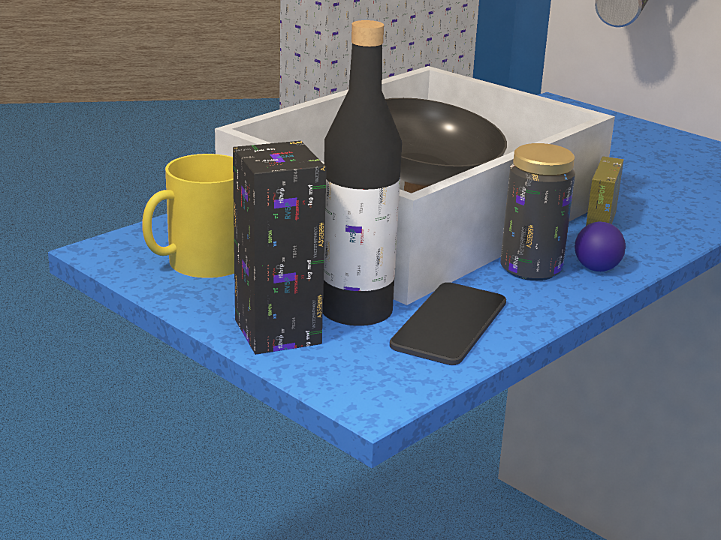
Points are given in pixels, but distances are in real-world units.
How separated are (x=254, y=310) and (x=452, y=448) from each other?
1.369 meters

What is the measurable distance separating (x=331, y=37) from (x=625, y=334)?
96.7cm

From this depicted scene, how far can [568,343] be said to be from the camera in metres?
1.165

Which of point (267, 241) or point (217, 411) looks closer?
point (267, 241)

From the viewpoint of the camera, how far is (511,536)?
6.928ft

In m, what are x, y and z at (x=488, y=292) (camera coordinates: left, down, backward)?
(-0.138, 0.024, -1.209)

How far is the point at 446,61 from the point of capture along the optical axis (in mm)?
2786

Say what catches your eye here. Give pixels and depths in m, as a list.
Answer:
- bottle (362, 191): 1.083 m
- phone (448, 323): 1.142 m

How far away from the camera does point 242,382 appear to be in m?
1.079

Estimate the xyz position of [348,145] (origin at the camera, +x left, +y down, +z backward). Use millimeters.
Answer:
(12, -118, -1068)

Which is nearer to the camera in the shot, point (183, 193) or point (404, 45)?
point (183, 193)

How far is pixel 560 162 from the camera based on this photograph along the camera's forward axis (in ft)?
3.924

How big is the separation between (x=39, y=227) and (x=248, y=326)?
2347 millimetres

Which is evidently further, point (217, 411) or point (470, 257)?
point (217, 411)

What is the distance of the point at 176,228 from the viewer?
1219mm

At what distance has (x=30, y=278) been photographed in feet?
9.810

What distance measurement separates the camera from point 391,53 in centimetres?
262.8

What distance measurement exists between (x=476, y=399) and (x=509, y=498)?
1.209 m
